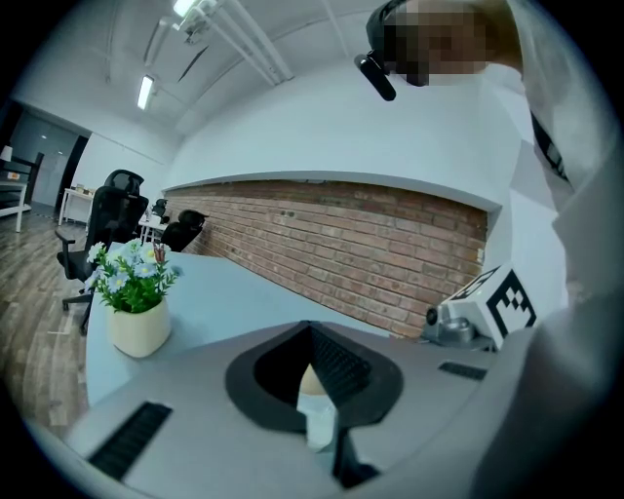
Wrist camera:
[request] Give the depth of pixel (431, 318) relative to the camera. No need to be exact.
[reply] The camera is 116 millimetres from pixel (431, 318).
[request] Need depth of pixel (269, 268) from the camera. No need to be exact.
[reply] It's roughly 917 millimetres from the lens.
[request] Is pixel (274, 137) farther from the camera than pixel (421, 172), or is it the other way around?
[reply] Pixel (274, 137) is more distant.
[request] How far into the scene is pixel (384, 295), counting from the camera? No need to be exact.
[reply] Somewhere near 621 millimetres.
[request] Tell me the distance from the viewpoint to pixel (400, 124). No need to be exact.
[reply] Somewhere near 554 millimetres.
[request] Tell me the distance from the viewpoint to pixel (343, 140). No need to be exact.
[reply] Estimated at 672 millimetres.
